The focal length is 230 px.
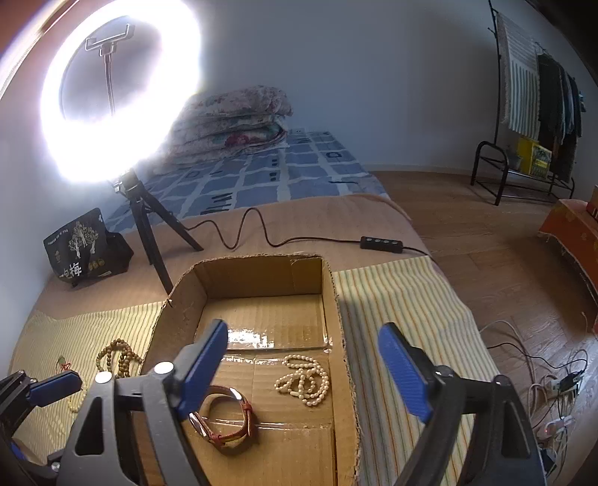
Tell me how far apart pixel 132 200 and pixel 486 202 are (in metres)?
1.700

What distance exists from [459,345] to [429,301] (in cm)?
7.1

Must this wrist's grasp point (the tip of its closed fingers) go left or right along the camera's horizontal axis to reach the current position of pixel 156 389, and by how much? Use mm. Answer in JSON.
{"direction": "left", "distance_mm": 48}

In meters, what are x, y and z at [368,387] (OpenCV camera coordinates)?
(0.064, 0.122, 0.189)

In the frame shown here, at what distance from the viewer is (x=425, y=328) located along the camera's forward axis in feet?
0.745

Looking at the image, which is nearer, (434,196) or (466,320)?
(466,320)

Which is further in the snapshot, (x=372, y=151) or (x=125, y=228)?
(x=372, y=151)

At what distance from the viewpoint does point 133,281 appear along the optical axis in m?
0.343

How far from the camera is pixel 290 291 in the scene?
0.277m

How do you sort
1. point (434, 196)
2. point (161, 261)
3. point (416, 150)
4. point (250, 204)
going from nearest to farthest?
point (161, 261) → point (250, 204) → point (434, 196) → point (416, 150)

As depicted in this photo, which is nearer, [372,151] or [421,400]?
[421,400]

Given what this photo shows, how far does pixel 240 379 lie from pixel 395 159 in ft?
5.523

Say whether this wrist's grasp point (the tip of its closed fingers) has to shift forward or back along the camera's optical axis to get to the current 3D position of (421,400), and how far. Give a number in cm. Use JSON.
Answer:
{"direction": "back", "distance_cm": 6.8}

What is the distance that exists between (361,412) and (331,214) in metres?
0.348

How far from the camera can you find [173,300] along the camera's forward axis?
220 mm

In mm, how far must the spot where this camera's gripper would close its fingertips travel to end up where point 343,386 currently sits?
71

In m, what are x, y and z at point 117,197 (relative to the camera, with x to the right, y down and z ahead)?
(-0.806, -0.271, 0.744)

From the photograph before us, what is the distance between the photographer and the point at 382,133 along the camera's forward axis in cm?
133.2

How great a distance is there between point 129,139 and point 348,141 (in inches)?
56.85

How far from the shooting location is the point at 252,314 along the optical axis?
261 mm

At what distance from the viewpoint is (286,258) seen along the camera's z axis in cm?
25.1

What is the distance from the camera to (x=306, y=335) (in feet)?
0.773

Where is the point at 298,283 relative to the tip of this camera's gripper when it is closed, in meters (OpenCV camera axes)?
(-0.005, -0.008, 0.140)

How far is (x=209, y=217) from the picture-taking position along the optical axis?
19.14 inches

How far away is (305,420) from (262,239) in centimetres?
29.6

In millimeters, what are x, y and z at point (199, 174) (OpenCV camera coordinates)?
(-407, -342, 812)

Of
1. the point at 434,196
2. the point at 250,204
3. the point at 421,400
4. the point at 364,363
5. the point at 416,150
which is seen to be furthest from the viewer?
the point at 416,150
